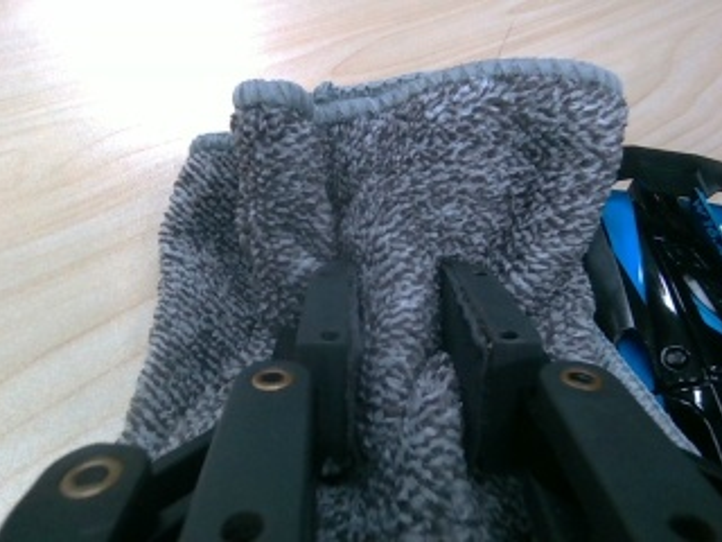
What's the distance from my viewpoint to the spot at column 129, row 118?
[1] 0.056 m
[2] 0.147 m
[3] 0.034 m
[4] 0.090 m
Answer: 2
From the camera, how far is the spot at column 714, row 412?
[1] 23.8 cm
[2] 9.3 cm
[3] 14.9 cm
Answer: 2
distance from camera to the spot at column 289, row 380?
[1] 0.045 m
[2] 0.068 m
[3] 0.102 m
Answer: 2
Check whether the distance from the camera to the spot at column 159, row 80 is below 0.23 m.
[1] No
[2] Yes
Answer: 2
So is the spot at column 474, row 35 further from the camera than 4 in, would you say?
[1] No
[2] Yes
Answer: 2
